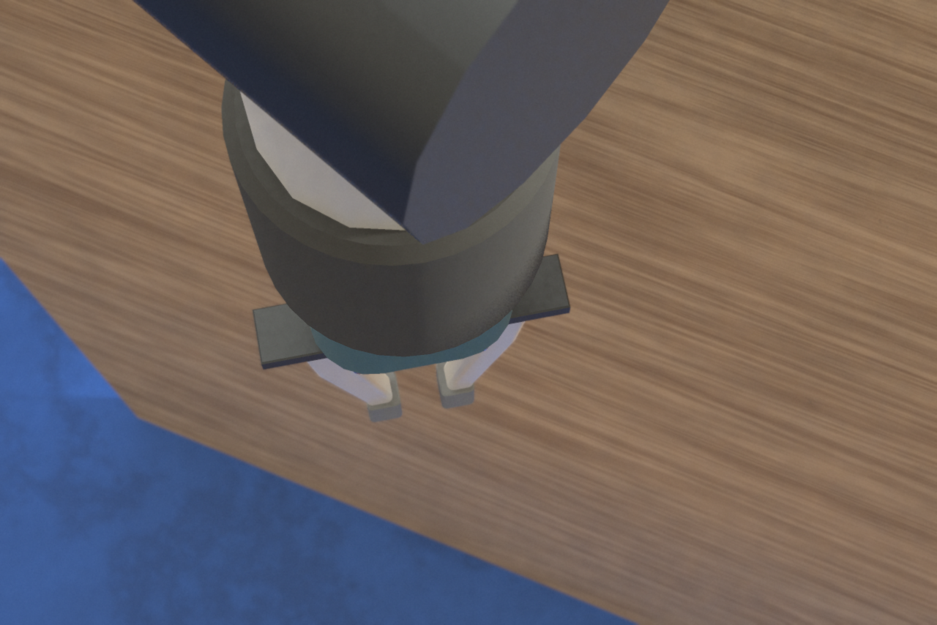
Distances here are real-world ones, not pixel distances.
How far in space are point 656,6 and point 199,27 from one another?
7.9 centimetres

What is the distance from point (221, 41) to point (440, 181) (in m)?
0.04

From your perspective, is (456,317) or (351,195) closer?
(351,195)

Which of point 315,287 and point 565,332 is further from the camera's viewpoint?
point 565,332

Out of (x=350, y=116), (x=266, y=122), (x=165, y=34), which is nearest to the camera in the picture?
(x=350, y=116)

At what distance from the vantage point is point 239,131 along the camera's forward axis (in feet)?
1.04

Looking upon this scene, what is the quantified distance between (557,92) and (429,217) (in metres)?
0.03

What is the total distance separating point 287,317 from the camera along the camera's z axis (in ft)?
1.45

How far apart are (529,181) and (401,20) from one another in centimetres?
10.4

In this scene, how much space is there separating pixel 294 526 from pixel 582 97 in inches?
49.45

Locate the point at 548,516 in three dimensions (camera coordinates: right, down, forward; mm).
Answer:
(58, 148, 1157)

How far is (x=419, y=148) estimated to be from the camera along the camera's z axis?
0.22 meters

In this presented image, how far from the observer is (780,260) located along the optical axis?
0.56 meters

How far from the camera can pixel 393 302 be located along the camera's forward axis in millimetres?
333

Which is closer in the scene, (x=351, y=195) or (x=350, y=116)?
(x=350, y=116)

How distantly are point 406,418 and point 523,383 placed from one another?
21.2 cm

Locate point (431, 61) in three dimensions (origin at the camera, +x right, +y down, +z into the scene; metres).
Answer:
(-0.005, -0.034, 0.215)

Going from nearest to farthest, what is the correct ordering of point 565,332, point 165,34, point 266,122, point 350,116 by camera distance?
point 350,116
point 266,122
point 165,34
point 565,332

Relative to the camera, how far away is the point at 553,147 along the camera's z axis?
0.28 metres

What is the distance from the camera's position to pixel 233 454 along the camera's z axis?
1.50 m

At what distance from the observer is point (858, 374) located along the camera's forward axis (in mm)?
630

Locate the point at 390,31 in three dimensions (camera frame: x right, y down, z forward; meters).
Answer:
(-0.011, -0.038, 0.216)

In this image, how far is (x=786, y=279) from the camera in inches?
22.44
